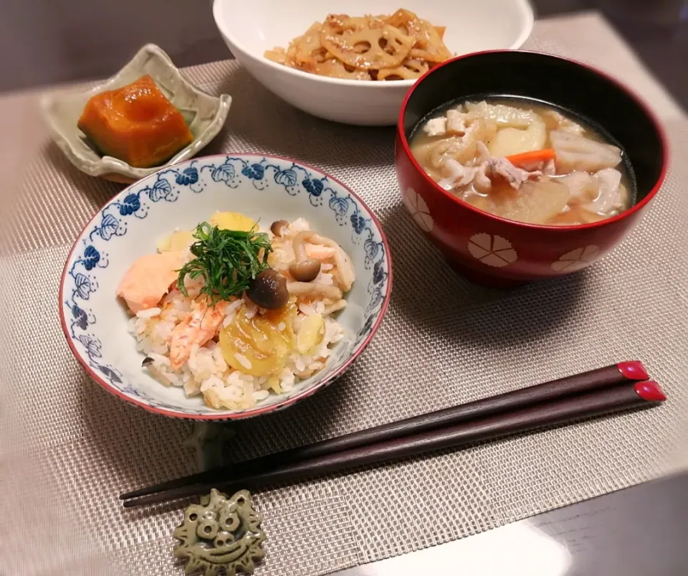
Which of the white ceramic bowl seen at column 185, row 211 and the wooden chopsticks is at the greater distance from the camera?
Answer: white ceramic bowl
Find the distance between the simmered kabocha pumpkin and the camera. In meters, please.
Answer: 0.374
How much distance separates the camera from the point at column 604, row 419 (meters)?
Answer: 0.305
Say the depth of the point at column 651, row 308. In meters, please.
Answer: 0.341
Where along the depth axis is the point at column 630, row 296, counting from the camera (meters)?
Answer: 0.345
